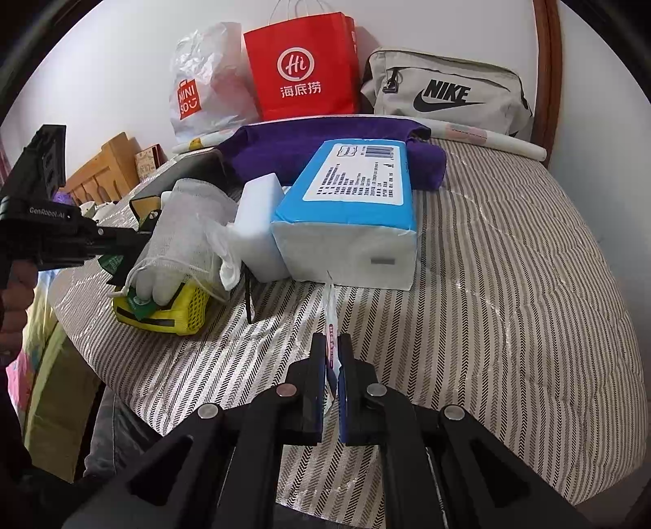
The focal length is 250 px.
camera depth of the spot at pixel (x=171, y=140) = 0.699 meters.
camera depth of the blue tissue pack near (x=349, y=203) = 0.148 meters.
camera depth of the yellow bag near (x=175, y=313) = 0.149 meters.
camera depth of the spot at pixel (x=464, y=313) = 0.156 meters.
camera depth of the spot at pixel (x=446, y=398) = 0.122 meters.
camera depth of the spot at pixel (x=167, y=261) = 0.138 meters.
